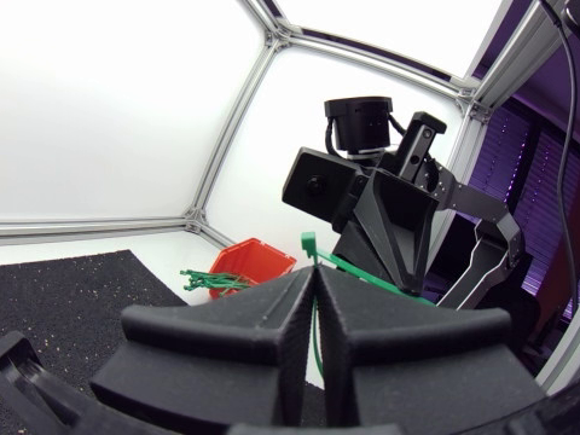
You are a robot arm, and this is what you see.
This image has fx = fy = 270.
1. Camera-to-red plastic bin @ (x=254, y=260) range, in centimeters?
73.7 cm.
